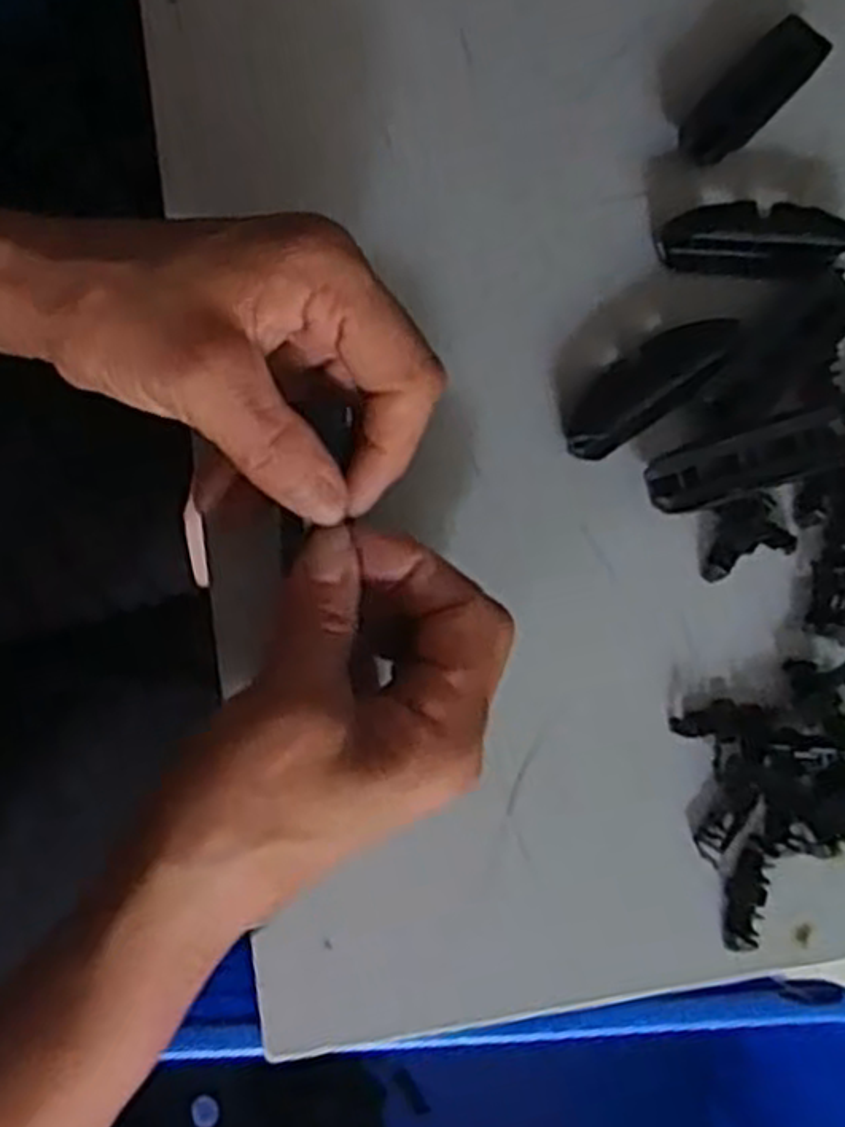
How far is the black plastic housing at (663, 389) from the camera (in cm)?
37.2
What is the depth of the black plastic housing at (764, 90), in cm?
39.7
